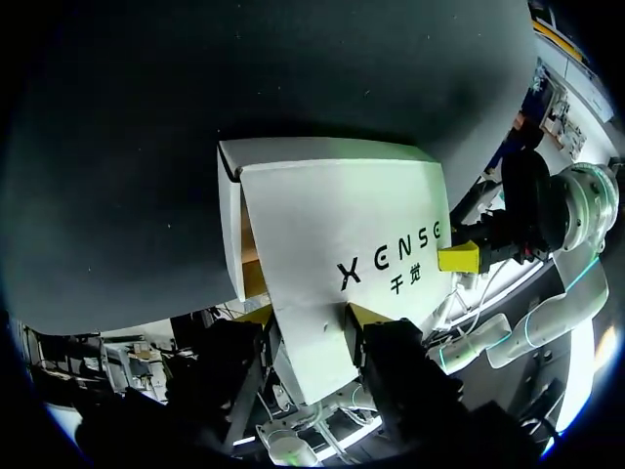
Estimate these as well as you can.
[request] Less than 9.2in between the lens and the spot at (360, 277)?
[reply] yes
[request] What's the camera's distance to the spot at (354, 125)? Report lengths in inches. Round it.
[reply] The depth is 6in.
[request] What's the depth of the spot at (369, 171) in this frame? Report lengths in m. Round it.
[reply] Looks like 0.11m.
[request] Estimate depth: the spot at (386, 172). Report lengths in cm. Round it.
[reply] The depth is 12cm.
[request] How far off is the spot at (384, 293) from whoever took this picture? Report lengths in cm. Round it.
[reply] About 12cm from the camera.
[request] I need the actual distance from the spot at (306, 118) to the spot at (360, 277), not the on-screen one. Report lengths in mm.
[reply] roughly 104mm
